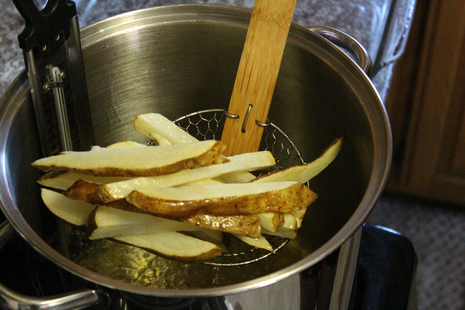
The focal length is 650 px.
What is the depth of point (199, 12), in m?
0.507
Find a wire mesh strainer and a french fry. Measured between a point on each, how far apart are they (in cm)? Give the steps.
Wire mesh strainer: pixel (270, 143), depth ≈ 53.2 cm
French fry: pixel (135, 160), depth ≈ 38.8 cm
Difference across the image ≈ 9.0 cm
Depth difference = 53.2 - 38.8 = 14.4 cm
Total distance = √(difference across the image² + depth difference²) = √(9.0² + 14.4²) = 17.0 cm
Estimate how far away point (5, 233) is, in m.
0.380
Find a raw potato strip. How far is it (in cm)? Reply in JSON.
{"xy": [194, 220], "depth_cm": 38.2}
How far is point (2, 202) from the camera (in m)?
0.372
